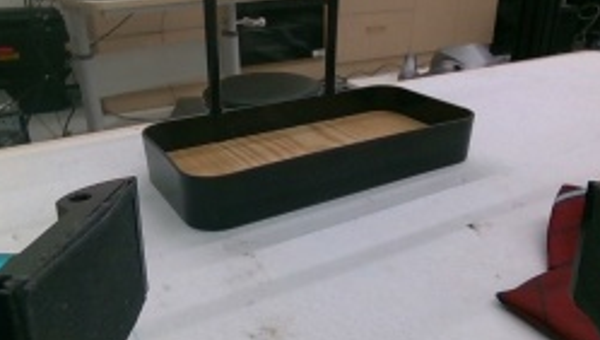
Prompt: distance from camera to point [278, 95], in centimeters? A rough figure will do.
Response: About 132 cm.

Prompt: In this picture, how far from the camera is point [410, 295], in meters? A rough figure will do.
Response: Approximately 0.21 m.

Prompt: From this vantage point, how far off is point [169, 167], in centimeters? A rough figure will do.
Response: Approximately 26 cm.

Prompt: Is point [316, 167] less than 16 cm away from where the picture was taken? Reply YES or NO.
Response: NO

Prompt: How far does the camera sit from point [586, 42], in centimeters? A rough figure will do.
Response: 338 cm, roughly.

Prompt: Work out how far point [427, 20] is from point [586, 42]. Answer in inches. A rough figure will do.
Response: Looks like 43 in.

